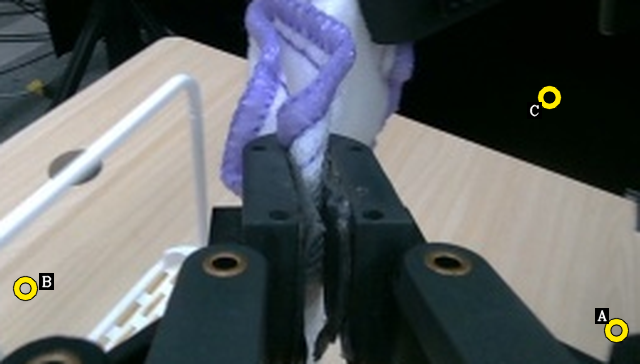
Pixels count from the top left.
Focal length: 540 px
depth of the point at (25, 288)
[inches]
about 15.1 in
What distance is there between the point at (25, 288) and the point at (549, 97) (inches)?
about 38.7 in
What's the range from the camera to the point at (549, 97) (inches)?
about 42.3 in
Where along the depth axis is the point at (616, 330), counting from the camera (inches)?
about 17.0 in
